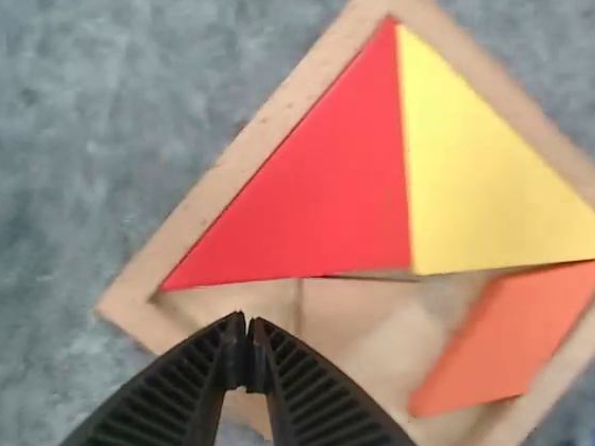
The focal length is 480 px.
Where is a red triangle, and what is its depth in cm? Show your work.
Location: (326, 202)
Opposite edges: (275, 152), (408, 265)
Size in pixels = sqrt((408 - 275)^2 + (265 - 152)^2) = 175 px
Physical size ≈ 5.0 cm
Distance = focal length * physical size / size in pixels = 480 * 5.0 / 175 = 13.7 cm
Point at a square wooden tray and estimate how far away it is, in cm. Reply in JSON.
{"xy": [253, 138], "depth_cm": 13.3}
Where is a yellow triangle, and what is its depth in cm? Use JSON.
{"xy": [473, 180], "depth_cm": 14.0}
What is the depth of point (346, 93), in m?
0.134
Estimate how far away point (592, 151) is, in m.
0.152
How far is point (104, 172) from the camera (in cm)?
13.6
